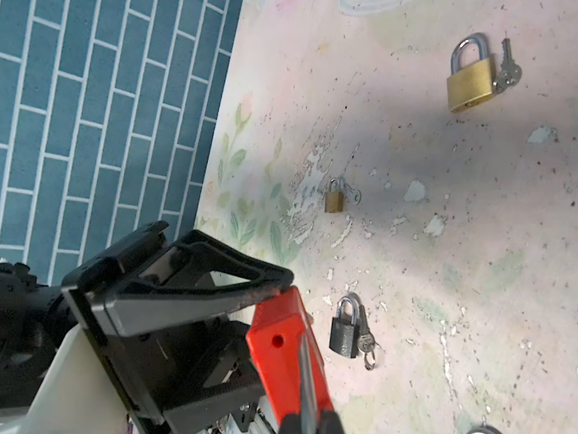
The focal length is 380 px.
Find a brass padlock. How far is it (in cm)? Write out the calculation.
Pixel: (472, 80)
Opposite edges: (451, 73), (492, 70)
Size in the image = √((492 - 451)² + (73 - 70)²) = 41 px
Real size ≈ 2.9 cm
Depth = focal length × real size / size in the image = 380 × 2.9 / 41 = 26.9 cm
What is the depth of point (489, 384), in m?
0.259
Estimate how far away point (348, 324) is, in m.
0.356
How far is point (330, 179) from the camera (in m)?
0.420
